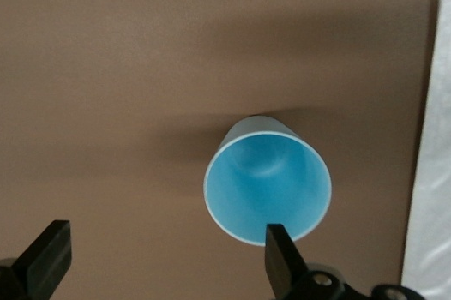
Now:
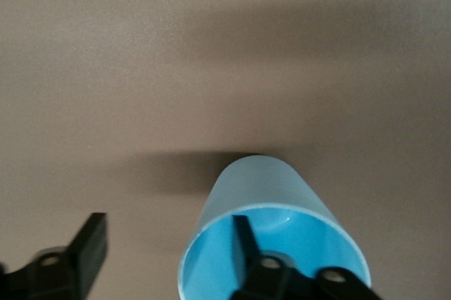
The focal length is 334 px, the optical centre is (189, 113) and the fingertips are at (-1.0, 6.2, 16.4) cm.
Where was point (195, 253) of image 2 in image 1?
[212, 177]
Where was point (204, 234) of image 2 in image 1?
[216, 163]
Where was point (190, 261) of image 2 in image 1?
[207, 183]
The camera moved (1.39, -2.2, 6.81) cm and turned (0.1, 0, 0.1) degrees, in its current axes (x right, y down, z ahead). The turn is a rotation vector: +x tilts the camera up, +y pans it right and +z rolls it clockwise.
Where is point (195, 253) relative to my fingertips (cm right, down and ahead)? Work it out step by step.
Same point in image 1: (212, 177)
Lens distortion: small
Without the rotation = (212, 177) rotated by (-0.1, 0, -0.1) degrees = (212, 178)
Shift in y = 178 - 253 = -75 px
Pixels from centre = 178 - 113 = 65 px
Depth = (focal length * move down - pixels from centre * move ahead) / shift = (334 * (-2.2) - 65 * 6.81) / (-75) = (-734.8 - 442.65) / (-75) = -1177.45 / (-75) = 15.7 cm
Right of the camera = (x - centre x) * depth / focal length = (195 - 189) * 15.7 / 334 = 0.3 cm
Down from the camera = (y - centre y) * depth / focal length = (253 - 113) * 15.7 / 334 = 6.6 cm
Offset = (right, down, depth) - fingertips = (0.3, 6.6, 15.7) - (-1.0, 6.2, 16.4) = (1.3, 0.4, -0.7) cm
Would closing now pinch that exact spot? yes
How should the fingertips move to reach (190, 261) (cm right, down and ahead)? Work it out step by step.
Same point in image 1: (207, 183)
Lens distortion: small
Without the rotation = (207, 183) rotated by (-0.1, 0, -0.1) degrees = (207, 184)
Shift in y = 184 - 261 = -77 px
Pixels from centre = 184 - 113 = 71 px
Depth = (focal length * move down - pixels from centre * move ahead) / shift = (334 * (-2.2) - 71 * 6.81) / (-77) = (-734.8 - 483.51) / (-77) = -1218.31 / (-77) = 15.8 cm
Right of the camera = (x - centre x) * depth / focal length = (190 - 189) * 15.8 / 334 = 0.0 cm
Down from the camera = (y - centre y) * depth / focal length = (261 - 113) * 15.8 / 334 = 7.0 cm
Offset = (right, down, depth) - fingertips = (0.0, 7.0, 15.8) - (-1.0, 6.2, 16.4) = (1.0, 0.8, -0.6) cm
Would closing now pinch that exact spot? yes
